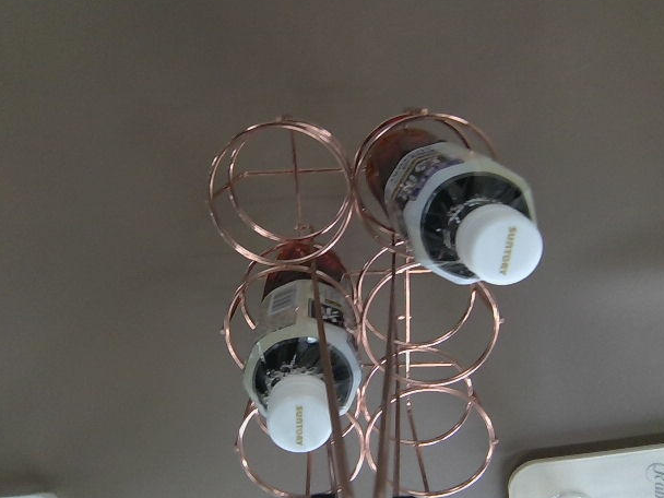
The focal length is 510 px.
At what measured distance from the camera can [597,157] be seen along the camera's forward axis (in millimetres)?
488

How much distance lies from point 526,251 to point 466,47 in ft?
0.985

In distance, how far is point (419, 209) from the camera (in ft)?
0.849

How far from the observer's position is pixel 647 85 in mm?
471

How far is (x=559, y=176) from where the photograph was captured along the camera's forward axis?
19.37 inches

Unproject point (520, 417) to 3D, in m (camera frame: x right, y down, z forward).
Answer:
(0.205, 0.184, 0.554)

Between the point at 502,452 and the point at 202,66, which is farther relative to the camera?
the point at 502,452

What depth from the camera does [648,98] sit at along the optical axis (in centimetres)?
47.4

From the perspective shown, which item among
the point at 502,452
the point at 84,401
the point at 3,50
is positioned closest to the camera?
the point at 3,50

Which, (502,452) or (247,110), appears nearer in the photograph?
(247,110)

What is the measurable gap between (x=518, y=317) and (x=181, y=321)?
343 mm

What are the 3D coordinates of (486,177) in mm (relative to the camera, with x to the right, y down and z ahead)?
(76, -35, 249)

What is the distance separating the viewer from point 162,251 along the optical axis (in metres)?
0.492

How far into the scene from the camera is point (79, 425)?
536 millimetres

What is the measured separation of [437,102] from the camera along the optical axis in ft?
1.540

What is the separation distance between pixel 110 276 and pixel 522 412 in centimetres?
45.3

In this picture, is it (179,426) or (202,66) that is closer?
(202,66)

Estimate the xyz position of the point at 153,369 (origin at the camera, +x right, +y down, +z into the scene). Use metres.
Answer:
(-0.184, 0.124, 0.522)

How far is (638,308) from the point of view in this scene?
527 millimetres

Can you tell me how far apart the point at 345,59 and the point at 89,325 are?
1.186 ft

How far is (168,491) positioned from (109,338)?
187mm

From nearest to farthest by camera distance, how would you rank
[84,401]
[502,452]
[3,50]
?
[3,50]
[84,401]
[502,452]

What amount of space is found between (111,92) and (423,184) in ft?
1.085
